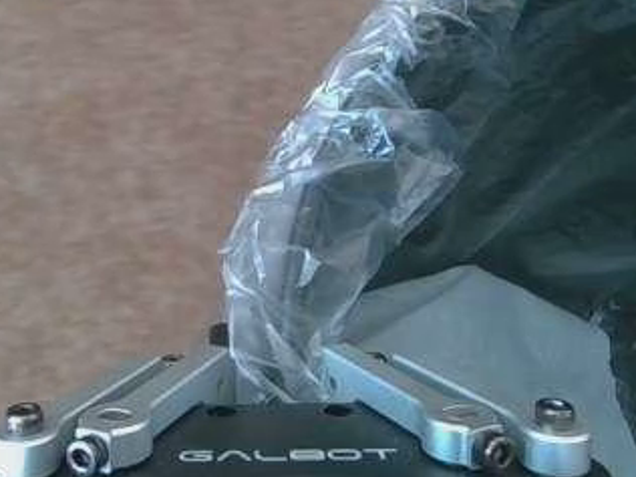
camera depth of the surface at (21, 216):
46 cm
the surface at (220, 61) observed depth:
54 cm
lens-to-surface at (244, 180) distance:
51 cm
